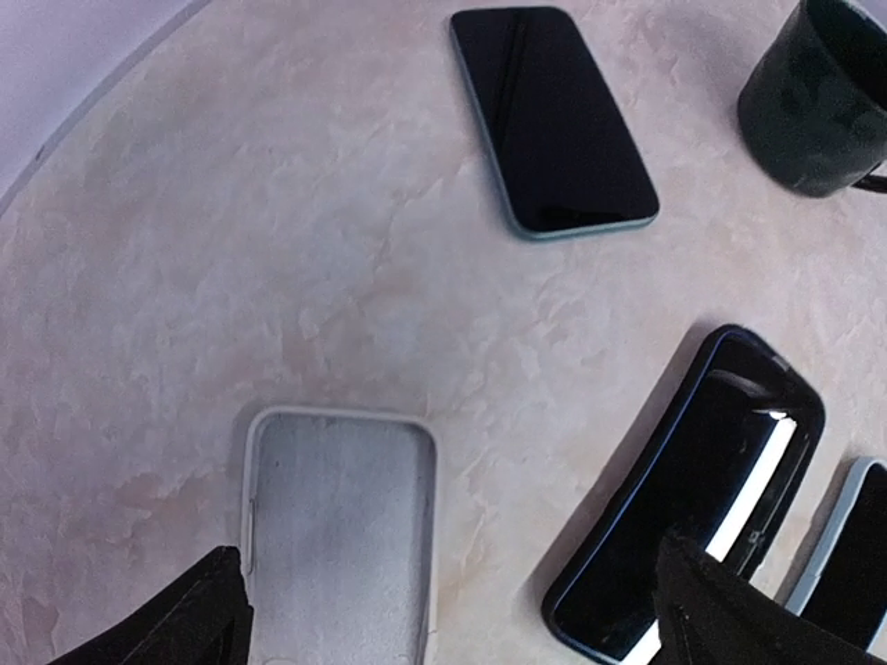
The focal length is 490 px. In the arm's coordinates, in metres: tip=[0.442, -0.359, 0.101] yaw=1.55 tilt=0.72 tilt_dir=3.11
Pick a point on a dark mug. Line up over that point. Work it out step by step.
Dark mug: at (811, 110)
Going straight down, the gripper lands at: (448, 524)
Gap right in the image ≈ 0.172 m
Gap up in the image ≈ 0.163 m
Image right, in the arm's axes = (cos(yaw), sin(yaw)) = (cos(1.55), sin(1.55)) = (0.021, 1.000)
Image up, in the arm's axes = (-sin(yaw), cos(yaw)) = (-1.000, 0.021)
Move = gap right · image right + gap up · image up = 0.172 · (0.021, 1.000) + 0.163 · (-1.000, 0.021) = (-0.159, 0.175) m
New position = tip + move = (0.442, -0.359) + (-0.159, 0.175) = (0.283, -0.184) m
Distance to move = √((-0.159)² + 0.175²) = 0.236 m
Lined up to begin with (within 0.02 m)? 0.236 ≥ 0.02, so no
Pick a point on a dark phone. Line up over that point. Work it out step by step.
Dark phone: at (574, 176)
Going straight down, the gripper lands at: (448, 524)
Gap right in the image ≈ 0.058 m
Gap up in the image ≈ 0.142 m
Image right, in the arm's axes = (cos(yaw), sin(yaw)) = (cos(1.55), sin(1.55)) = (0.021, 1.000)
Image up, in the arm's axes = (-sin(yaw), cos(yaw)) = (-1.000, 0.021)
Move = gap right · image right + gap up · image up = 0.058 · (0.021, 1.000) + 0.142 · (-1.000, 0.021) = (-0.141, 0.061) m
New position = tip + move = (0.442, -0.359) + (-0.141, 0.061) = (0.301, -0.298) m
Distance to move = √((-0.141)² + 0.061²) = 0.154 m
Lined up to begin with (within 0.02 m)? 0.154 ≥ 0.02, so no
